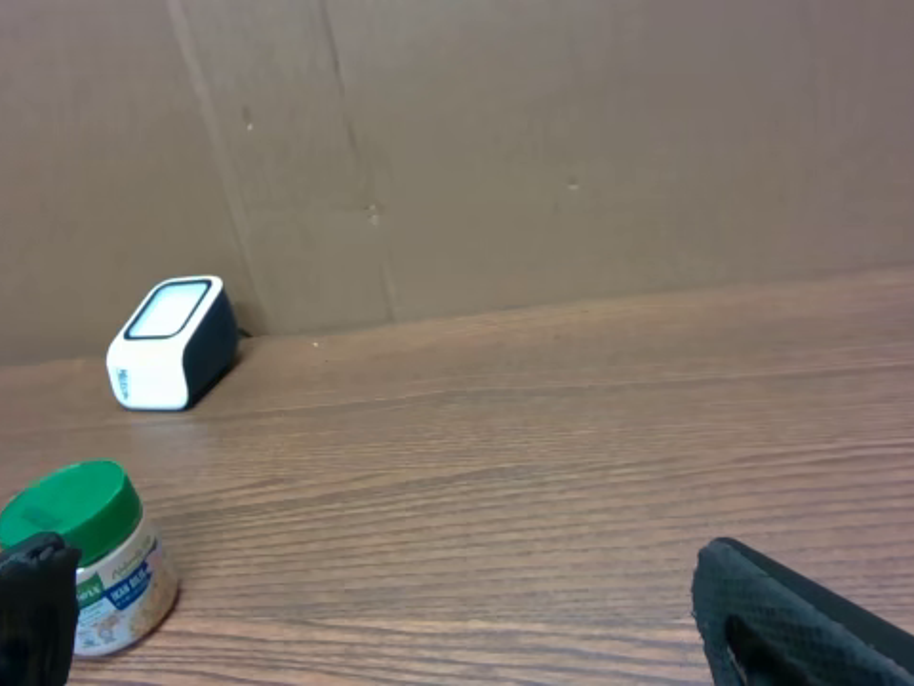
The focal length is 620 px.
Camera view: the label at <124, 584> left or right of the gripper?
Left, that's it.
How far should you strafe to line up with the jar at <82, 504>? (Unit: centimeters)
That's 16.3cm left.
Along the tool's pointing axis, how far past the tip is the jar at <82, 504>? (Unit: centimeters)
17.7cm along the approach axis.
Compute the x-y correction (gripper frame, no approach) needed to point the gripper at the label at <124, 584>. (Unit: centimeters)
Move 14.4cm left and 17.5cm down.
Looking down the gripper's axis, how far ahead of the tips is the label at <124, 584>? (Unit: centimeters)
16.4cm.
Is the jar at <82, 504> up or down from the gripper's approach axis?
Go down.
